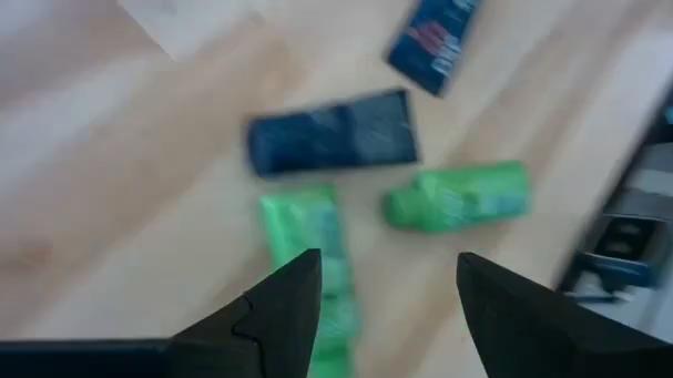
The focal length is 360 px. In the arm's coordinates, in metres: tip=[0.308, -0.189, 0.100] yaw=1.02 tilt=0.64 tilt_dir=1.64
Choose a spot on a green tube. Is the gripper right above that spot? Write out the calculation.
Green tube: pixel (299, 212)
Spot straight below the gripper: (309, 245)
Offset right in the image ≈ -0.005 m
Offset up in the image ≈ 0.016 m
Image right, in the arm's axes = (cos(yaw), sin(yaw)) = (cos(1.02), sin(1.02)) = (0.523, 0.852)
Image up, in the arm's axes = (-sin(yaw), cos(yaw)) = (-0.852, 0.523)
Move = offset right * image right + offset up * image up = -0.005 * (0.523, 0.852) + 0.016 * (-0.852, 0.523) = (-0.016, 0.004) m
Goal = tip + move = (0.308, -0.189) + (-0.016, 0.004) = (0.292, -0.185) m
Length of the move = sqrt((-0.016)^2 + 0.004^2) = 0.016 m
Lined up (within 0.02 m)? 0.016 < 0.02, so yes
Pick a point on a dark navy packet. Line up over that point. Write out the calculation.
Dark navy packet: pixel (353, 133)
Spot straight below the gripper: (309, 245)
Offset right in the image ≈ 0.024 m
Offset up in the image ≈ 0.053 m
Image right, in the arm's axes = (cos(yaw), sin(yaw)) = (cos(1.02), sin(1.02)) = (0.523, 0.852)
Image up, in the arm's axes = (-sin(yaw), cos(yaw)) = (-0.852, 0.523)
Move = offset right * image right + offset up * image up = 0.024 * (0.523, 0.852) + 0.053 * (-0.852, 0.523) = (-0.033, 0.048) m
Goal = tip + move = (0.308, -0.189) + (-0.033, 0.048) = (0.275, -0.141) m
Length of the move = sqrt((-0.033)^2 + 0.048^2) = 0.058 m
Lined up to begin with (within 0.02 m)? 0.058 >= 0.02, so no
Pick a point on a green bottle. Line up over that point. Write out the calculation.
Green bottle: pixel (459, 198)
Spot straight below the gripper: (309, 245)
Offset right in the image ≈ 0.087 m
Offset up in the image ≈ 0.021 m
Image right, in the arm's axes = (cos(yaw), sin(yaw)) = (cos(1.02), sin(1.02)) = (0.523, 0.852)
Image up, in the arm's axes = (-sin(yaw), cos(yaw)) = (-0.852, 0.523)
Move = offset right * image right + offset up * image up = 0.087 * (0.523, 0.852) + 0.021 * (-0.852, 0.523) = (0.028, 0.085) m
Goal = tip + move = (0.308, -0.189) + (0.028, 0.085) = (0.336, -0.104) m
Length of the move = sqrt(0.028^2 + 0.085^2) = 0.089 m
Lined up to begin with (within 0.02 m)? 0.089 >= 0.02, so no
